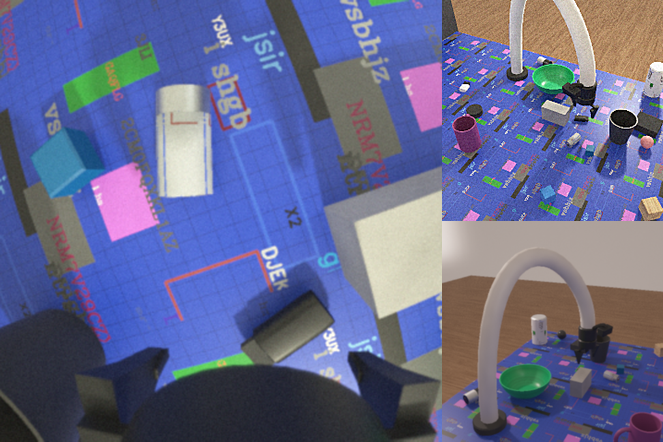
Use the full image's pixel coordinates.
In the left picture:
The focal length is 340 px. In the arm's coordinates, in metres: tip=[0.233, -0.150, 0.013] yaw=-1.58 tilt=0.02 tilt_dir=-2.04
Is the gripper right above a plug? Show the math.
Plug: at (287, 330)
Spot straight below the gripper: (257, 301)
Gap right in the image ≈ 0.015 m
Gap up in the image ≈ -0.010 m
Image right, in the arm's axes = (cos(yaw), sin(yaw)) = (cos(-1.58), sin(-1.58)) = (-0.009, -1.000)
Image up, in the arm's axes = (-sin(yaw), cos(yaw)) = (1.000, -0.009)
Move = gap right · image right + gap up · image up = 0.015 · (-0.009, -1.000) + (-0.010) · (1.000, -0.009) = (-0.010, -0.015) m
New position = tip + move = (0.233, -0.150) + (-0.010, -0.015) = (0.223, -0.165) m
Distance to move = √((-0.010)² + (-0.015)²) = 0.018 m
Lined up (within 0.02 m)? 0.018 < 0.02, so yes
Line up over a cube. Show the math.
Cube: at (66, 162)
Spot straight below the gripper: (257, 301)
Gap right in the image ≈ -0.092 m
Gap up in the image ≈ 0.074 m
Image right, in the arm's axes = (cos(yaw), sin(yaw)) = (cos(-1.58), sin(-1.58)) = (-0.009, -1.000)
Image up, in the arm's axes = (-sin(yaw), cos(yaw)) = (1.000, -0.009)
Move = gap right · image right + gap up · image up = -0.092 · (-0.009, -1.000) + 0.074 · (1.000, -0.009) = (0.075, 0.091) m
New position = tip + move = (0.233, -0.150) + (0.075, 0.091) = (0.308, -0.059) m
Distance to move = √(0.075² + 0.091²) = 0.118 m
Lined up before moving (within 0.02 m)? 0.118 ≥ 0.02, so no
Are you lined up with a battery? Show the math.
Battery: at (183, 140)
Spot straight below the gripper: (257, 301)
Gap right in the image ≈ -0.034 m
Gap up in the image ≈ 0.082 m
Image right, in the arm's axes = (cos(yaw), sin(yaw)) = (cos(-1.58), sin(-1.58)) = (-0.009, -1.000)
Image up, in the arm's axes = (-sin(yaw), cos(yaw)) = (1.000, -0.009)
Move = gap right · image right + gap up · image up = -0.034 · (-0.009, -1.000) + 0.082 · (1.000, -0.009) = (0.082, 0.033) m
New position = tip + move = (0.233, -0.150) + (0.082, 0.033) = (0.315, -0.117) m
Distance to move = √(0.082² + 0.033²) = 0.088 m
Lined up (within 0.02 m)? 0.088 ≥ 0.02, so no
